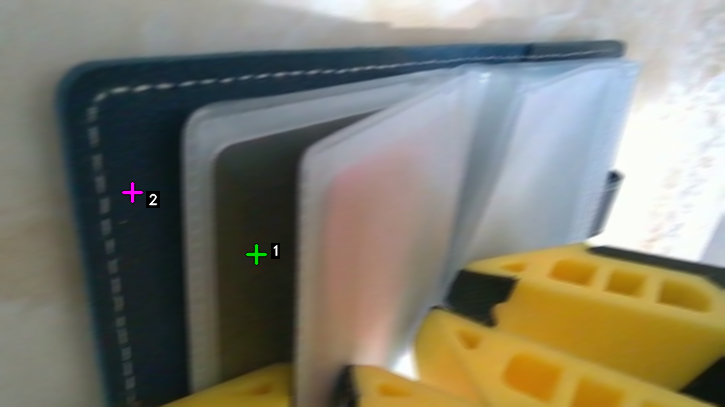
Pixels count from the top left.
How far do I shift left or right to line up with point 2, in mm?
25 left

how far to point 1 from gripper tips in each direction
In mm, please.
11 left, then 31 up, then 3 back

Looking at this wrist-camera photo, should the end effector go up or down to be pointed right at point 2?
up

